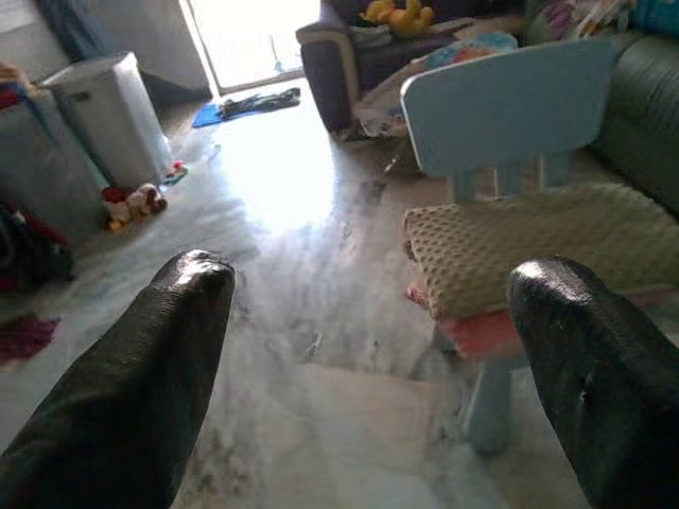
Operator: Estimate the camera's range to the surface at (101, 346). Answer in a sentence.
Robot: I'd say 2.7 inches.
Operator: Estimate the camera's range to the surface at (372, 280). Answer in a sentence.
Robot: I'd say 50.6 inches.
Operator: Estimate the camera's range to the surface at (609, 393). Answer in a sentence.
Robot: I'd say 2.7 inches.
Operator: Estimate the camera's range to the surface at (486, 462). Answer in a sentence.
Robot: I'd say 33.2 inches.
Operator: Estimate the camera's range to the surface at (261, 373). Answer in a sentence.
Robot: I'd say 43.0 inches.
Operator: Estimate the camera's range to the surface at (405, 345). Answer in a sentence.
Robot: I'd say 42.6 inches.
